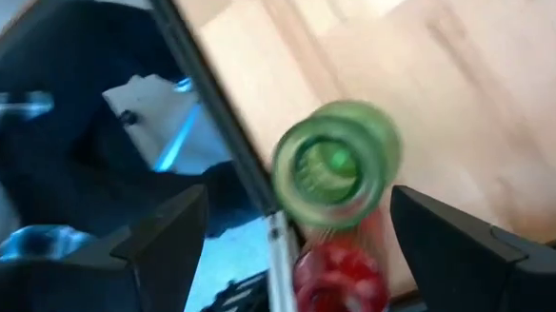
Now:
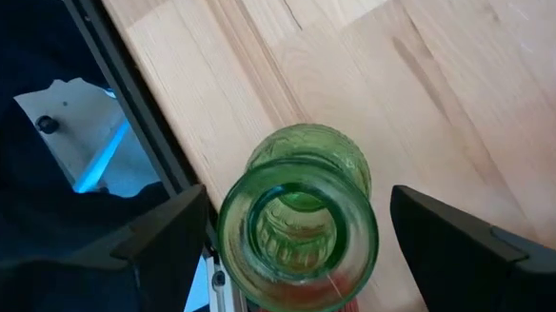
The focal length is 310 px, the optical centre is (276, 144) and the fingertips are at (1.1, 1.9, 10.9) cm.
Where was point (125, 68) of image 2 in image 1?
[198, 62]
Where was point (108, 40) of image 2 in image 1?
[184, 40]
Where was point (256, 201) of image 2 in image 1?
[301, 143]
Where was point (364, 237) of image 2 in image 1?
[373, 184]
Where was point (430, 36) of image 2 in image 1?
[464, 18]
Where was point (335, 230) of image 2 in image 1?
[354, 178]
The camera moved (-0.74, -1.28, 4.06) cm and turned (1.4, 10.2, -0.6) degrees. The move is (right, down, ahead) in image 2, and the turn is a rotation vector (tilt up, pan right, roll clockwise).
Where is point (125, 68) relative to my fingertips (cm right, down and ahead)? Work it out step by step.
In image 1: (198, 62)
Lens distortion: small, but the shift is too small to rely on once the turn is undone
Estimated depth ~ 23.5 cm
Right of the camera = (x - centre x) * depth / focal length = (125 - 276) * 23.5 / 310 = -11.4 cm
Down from the camera = (y - centre y) * depth / focal length = (68 - 144) * 23.5 / 310 = -5.8 cm
From the fingertips = (right, down, depth) - fingertips = (-11.4, -5.8, 23.5) - (1.1, 1.9, 10.9) = (-12.5, -7.7, 12.6) cm
Between the fingers? no
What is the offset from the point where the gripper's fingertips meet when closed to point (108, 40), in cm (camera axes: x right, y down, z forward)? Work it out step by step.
In image 1: (184, 40)
Lens distortion: small, but the shift is too small to rely on once the turn is undone
Estimated depth ~ 23.7 cm
Right of the camera ~ -13.0 cm
Down from the camera ~ -8.0 cm
From the fingertips = (right, down, depth) - fingertips = (-13.0, -8.0, 23.7) - (1.1, 1.9, 10.9) = (-14.1, -9.9, 12.8) cm
Between the fingers? no
